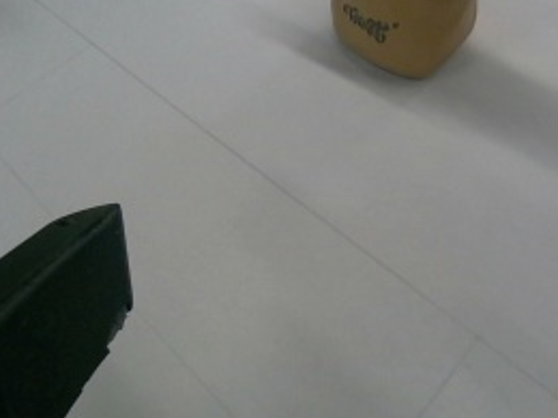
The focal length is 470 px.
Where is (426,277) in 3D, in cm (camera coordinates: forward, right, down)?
(21.0, 6.8, 3.1)

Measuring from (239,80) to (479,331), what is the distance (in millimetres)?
197

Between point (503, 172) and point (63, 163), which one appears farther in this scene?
point (63, 163)

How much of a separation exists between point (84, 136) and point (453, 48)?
22.2cm

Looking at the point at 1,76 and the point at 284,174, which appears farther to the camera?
the point at 1,76

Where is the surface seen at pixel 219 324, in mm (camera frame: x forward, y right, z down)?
(216, -26, 53)

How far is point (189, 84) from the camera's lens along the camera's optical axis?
0.295 metres

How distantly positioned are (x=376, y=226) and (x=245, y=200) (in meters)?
0.069

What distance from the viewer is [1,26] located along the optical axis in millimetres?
353

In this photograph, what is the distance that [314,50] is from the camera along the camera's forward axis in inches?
11.54

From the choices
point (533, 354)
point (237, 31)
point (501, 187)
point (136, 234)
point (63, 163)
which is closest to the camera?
point (533, 354)

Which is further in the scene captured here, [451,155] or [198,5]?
[198,5]

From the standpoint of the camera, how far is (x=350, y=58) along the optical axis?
0.285 meters

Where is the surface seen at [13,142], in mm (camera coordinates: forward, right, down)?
(293, -160, -40)

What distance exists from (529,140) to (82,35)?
300 millimetres

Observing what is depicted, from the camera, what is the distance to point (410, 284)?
0.210 metres

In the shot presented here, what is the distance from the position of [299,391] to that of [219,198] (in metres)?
0.105

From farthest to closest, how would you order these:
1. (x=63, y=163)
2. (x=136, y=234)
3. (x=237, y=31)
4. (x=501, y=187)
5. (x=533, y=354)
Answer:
(x=237, y=31)
(x=63, y=163)
(x=136, y=234)
(x=501, y=187)
(x=533, y=354)

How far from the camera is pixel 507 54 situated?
267 millimetres

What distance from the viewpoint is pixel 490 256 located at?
210 millimetres

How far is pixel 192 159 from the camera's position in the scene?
265 millimetres

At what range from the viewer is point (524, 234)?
21.2 centimetres

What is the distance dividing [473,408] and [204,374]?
0.367 ft
